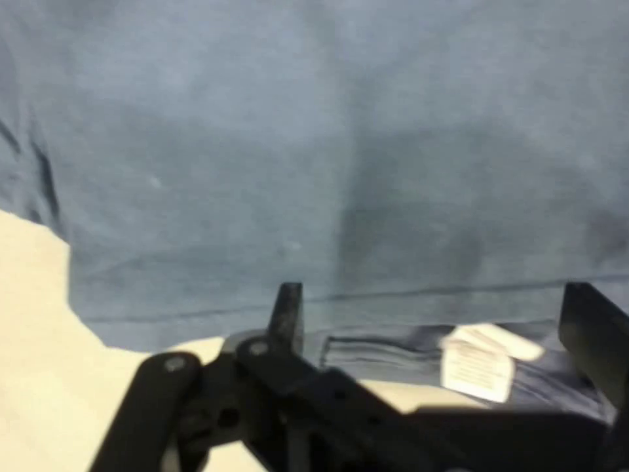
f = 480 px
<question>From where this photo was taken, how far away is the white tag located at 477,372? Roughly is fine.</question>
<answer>The white tag located at 477,372 sits about 21 centimeters away.</answer>
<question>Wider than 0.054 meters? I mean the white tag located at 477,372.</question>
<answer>No</answer>
